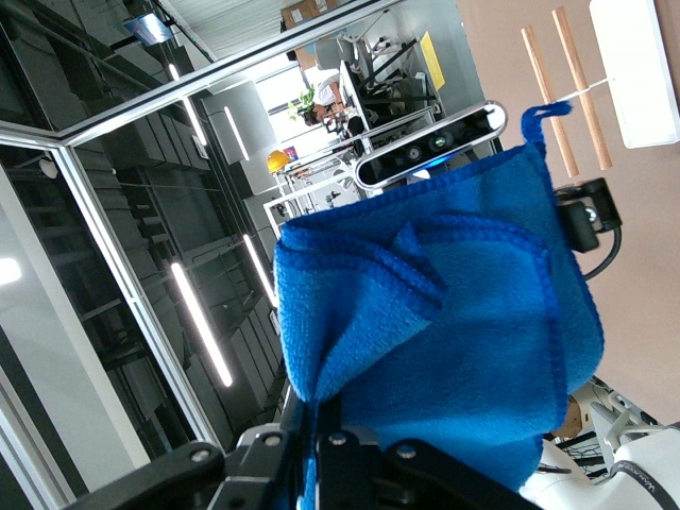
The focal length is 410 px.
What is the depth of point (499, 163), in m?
0.15
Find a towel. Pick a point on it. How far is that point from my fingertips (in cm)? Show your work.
Where the fingertips would meet: at (315, 406), depth ≈ 16.4 cm
Towel: at (438, 308), depth ≈ 13.4 cm
Forward = object depth - fingertip depth = 13.4 - 16.4 = -3.0 cm
Right of the fingertips ≈ 4.2 cm
Down from the fingertips ≈ -4.3 cm
Straight-line distance = sqrt(forward^2 + right^2 + down^2) = sqrt((-3.0)^2 + 4.2^2 + (-4.3)^2) = 6.7 cm
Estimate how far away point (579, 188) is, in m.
0.17
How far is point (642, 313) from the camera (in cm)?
84.4
